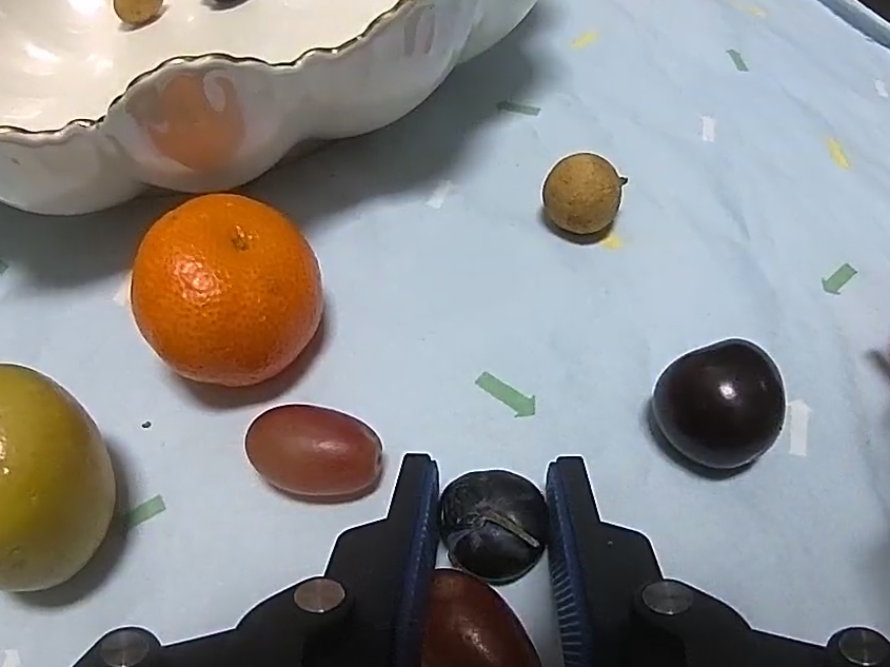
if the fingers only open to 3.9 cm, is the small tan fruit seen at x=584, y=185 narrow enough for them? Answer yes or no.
yes
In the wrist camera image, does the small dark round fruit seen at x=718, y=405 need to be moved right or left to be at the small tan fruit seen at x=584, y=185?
left
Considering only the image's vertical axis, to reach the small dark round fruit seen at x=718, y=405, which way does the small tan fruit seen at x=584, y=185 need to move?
down
